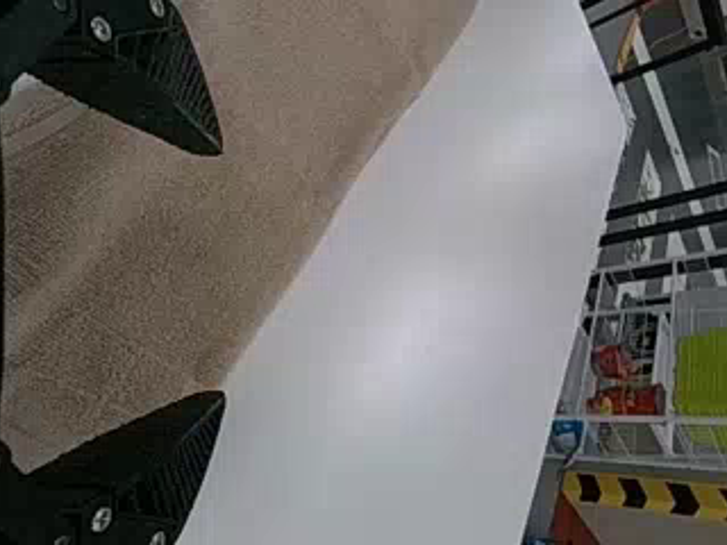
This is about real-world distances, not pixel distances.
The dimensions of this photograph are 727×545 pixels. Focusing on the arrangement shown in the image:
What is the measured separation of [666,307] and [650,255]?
216.4 centimetres

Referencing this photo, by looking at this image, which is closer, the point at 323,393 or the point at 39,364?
the point at 39,364

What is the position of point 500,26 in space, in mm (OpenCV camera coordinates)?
(178, -319, 619)

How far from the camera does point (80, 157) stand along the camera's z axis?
255 millimetres

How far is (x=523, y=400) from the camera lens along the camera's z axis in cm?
51.0

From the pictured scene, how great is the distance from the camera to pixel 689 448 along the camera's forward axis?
146.4cm

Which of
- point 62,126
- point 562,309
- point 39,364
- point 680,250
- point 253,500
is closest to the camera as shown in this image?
point 39,364

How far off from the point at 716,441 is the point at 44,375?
175.6 cm

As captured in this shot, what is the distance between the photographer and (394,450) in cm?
37.2

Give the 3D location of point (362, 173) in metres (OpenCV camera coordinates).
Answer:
(0.000, -0.079, 0.397)

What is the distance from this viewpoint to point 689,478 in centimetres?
177.2

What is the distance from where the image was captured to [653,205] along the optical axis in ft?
6.682

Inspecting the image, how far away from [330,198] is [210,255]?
98mm

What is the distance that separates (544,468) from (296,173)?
7.001 ft

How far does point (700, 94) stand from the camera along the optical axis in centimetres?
725.3

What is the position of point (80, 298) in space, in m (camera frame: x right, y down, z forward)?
(-0.129, 0.012, 0.242)

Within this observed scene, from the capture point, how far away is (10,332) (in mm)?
221

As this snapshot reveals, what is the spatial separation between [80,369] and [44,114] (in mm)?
122

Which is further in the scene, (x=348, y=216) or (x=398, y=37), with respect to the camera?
(x=398, y=37)

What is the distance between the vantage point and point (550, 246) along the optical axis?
0.614 m

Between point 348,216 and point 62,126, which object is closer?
point 62,126

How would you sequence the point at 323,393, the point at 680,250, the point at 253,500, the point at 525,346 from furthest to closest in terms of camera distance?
the point at 680,250 > the point at 525,346 > the point at 323,393 > the point at 253,500

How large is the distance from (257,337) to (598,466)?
220.8 cm
